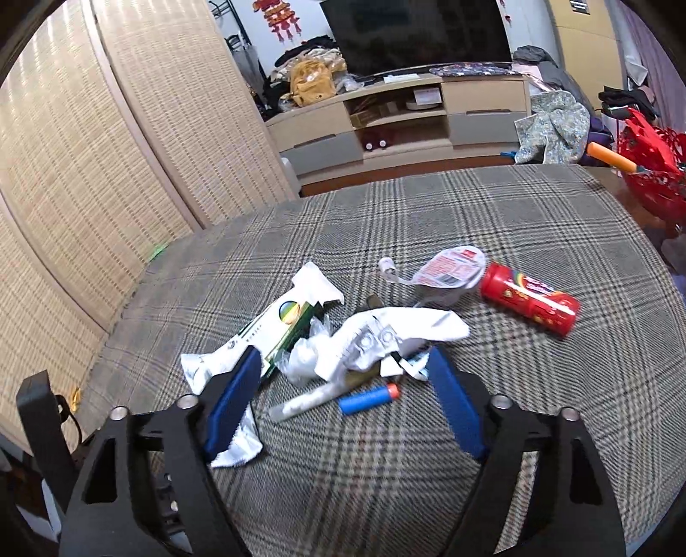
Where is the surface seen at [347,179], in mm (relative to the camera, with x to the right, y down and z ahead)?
(32, -598, 1457)

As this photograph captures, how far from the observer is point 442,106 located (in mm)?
1088

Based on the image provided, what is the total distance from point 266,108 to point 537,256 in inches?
72.96

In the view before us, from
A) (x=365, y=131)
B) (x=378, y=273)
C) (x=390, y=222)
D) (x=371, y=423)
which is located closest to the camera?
(x=371, y=423)

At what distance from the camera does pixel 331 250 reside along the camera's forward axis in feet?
1.10

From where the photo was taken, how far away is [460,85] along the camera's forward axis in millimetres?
928

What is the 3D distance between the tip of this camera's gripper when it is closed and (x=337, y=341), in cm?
5.1

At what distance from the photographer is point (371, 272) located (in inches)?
11.34

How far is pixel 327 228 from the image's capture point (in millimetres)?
374

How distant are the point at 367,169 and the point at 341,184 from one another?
0.575 feet

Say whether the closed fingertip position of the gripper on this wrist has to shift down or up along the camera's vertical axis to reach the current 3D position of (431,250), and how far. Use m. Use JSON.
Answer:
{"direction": "up", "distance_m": 0.072}

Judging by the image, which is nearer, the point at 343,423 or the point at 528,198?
the point at 343,423

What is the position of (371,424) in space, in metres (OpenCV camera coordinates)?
(0.022, 0.107, 0.178)

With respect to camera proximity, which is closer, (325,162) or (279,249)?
(279,249)

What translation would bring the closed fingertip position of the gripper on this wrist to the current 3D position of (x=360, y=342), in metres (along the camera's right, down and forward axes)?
(0.012, 0.005, 0.052)

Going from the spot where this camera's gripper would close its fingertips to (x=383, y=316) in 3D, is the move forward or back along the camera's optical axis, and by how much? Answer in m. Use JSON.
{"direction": "forward", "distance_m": 0.058}

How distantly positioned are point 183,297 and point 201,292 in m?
0.05

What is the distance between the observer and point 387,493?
13.6 cm

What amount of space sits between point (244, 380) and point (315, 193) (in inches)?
58.42

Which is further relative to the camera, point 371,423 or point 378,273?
point 378,273

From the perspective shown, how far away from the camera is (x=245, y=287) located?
1.136 ft

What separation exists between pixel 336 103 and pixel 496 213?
1221 mm

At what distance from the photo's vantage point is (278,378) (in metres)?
0.23

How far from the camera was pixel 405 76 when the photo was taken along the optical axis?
3.570ft

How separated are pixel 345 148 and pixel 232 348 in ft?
4.53

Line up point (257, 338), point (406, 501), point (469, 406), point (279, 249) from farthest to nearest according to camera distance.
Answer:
point (279, 249)
point (257, 338)
point (406, 501)
point (469, 406)

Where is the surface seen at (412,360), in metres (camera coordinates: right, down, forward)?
(0.050, 0.056, 0.178)
